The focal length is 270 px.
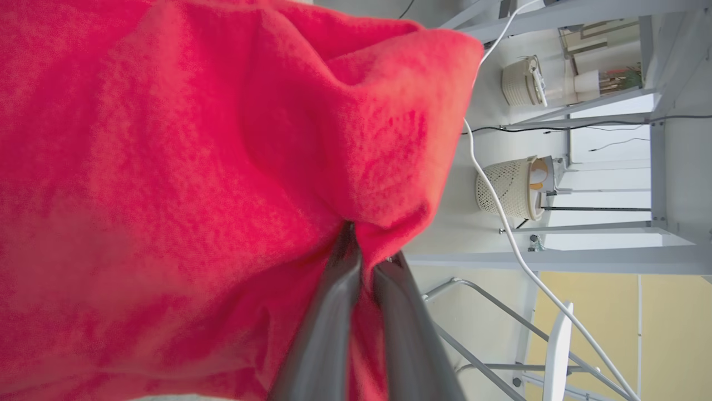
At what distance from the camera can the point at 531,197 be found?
0.921 meters

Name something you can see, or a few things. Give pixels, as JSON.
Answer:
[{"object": "pale woven basket", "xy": [508, 186]}, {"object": "white cable", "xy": [500, 211]}]
